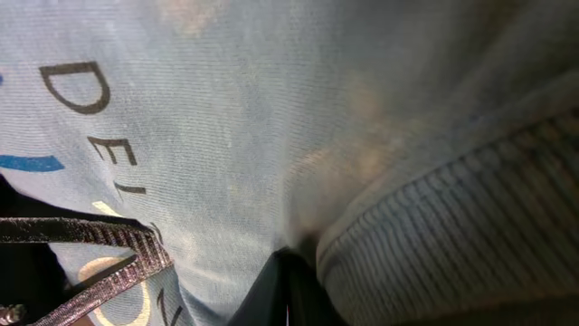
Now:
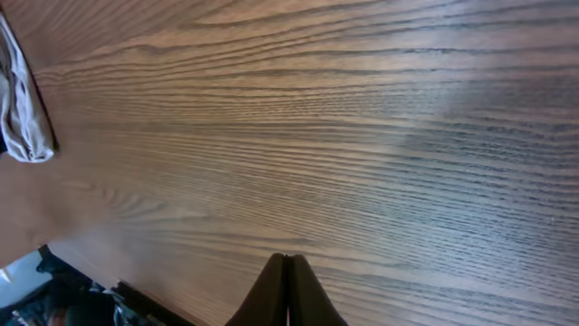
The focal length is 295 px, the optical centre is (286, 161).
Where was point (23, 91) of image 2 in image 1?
out of view
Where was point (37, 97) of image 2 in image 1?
out of view
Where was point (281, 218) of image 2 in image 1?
out of view
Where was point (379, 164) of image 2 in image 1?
out of view
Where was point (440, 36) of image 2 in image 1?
out of view
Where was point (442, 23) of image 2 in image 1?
out of view
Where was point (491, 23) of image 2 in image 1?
out of view
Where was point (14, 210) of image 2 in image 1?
out of view
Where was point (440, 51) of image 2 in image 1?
out of view
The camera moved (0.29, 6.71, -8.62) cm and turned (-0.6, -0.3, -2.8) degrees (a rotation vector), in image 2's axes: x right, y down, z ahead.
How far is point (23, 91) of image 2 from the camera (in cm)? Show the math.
In image 1: out of view, so can't triangulate
Depth ~ 39.2 cm
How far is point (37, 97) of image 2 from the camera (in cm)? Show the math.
In image 1: out of view, so can't triangulate
Depth ~ 39.9 cm
